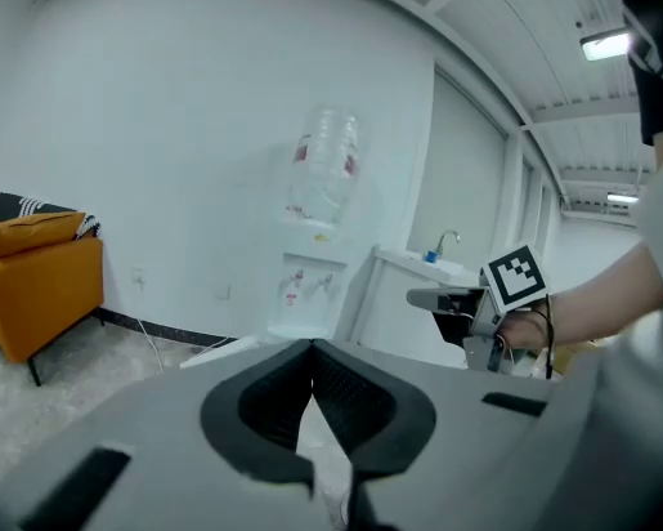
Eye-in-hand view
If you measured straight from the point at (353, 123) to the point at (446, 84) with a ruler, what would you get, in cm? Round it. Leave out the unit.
167
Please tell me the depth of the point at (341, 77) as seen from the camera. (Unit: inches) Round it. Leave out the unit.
33
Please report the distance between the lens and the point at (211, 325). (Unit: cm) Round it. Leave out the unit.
98
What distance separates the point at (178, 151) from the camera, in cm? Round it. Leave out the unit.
69
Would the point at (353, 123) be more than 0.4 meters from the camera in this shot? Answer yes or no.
yes
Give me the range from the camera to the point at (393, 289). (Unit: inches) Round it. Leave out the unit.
42
